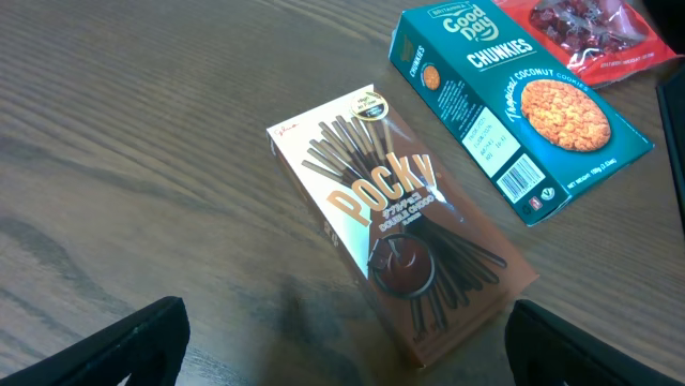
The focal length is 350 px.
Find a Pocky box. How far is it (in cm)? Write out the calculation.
Pixel: (401, 232)
Edges: (317, 107), (480, 326)
Size in pixels = √((480 − 317)² + (326 − 107)²) = 273 px
True size ≈ 14.6 cm
Distance = focal length × true size ÷ size in pixels = 350 × 14.6 ÷ 273 = 18.7 cm
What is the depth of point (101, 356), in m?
0.06
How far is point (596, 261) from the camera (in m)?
0.21
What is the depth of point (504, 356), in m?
0.17
